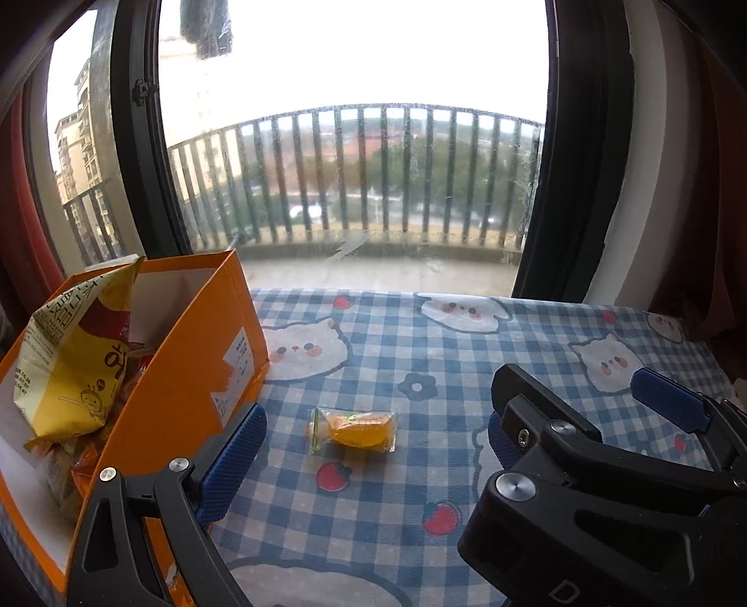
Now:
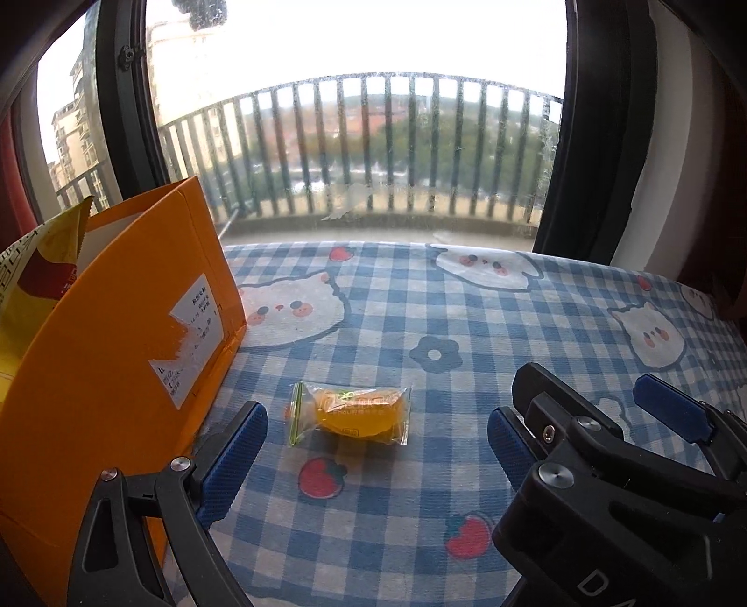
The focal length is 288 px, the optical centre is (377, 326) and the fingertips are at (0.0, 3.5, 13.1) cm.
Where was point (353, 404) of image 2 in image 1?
[356, 424]
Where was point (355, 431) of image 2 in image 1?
[357, 443]
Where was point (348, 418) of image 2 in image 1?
[352, 433]
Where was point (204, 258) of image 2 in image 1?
[243, 315]
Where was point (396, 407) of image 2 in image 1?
[387, 426]
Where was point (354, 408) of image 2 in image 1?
[357, 426]
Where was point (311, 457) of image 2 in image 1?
[325, 462]
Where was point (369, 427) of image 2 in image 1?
[368, 440]
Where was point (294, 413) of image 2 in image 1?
[313, 430]
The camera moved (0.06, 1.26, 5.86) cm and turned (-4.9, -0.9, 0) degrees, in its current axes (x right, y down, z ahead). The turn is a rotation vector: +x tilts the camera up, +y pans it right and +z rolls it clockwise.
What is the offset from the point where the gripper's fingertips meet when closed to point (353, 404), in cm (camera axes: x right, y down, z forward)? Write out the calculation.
Match in image 1: (356, 424)
Lens distortion: small
Without the rotation = (356, 424) rotated by (4.9, 0.9, 0) degrees = (361, 397)
Disparity in x = 361 - 353 = 8 px, too small to triangulate
Depth by eye ≈ 13.4 cm
Right of the camera ≈ -1.1 cm
Down from the camera ≈ 3.8 cm
Offset = (right, down, depth) - fingertips = (-1.1, 3.8, 13.4) - (0.0, 3.5, 13.1) = (-1.1, 0.3, 0.3) cm
Between the fingers? yes
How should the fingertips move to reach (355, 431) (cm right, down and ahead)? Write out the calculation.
Match in image 1: (357, 443)
Lens distortion: too large to triangulate
Depth by eye ≈ 13.1 cm
Right of the camera ≈ -1.1 cm
Down from the camera ≈ 5.0 cm
Offset = (right, down, depth) - fingertips = (-1.1, 5.0, 13.1) - (0.0, 3.5, 13.1) = (-1.1, 1.5, 0.0) cm
Between the fingers? maybe
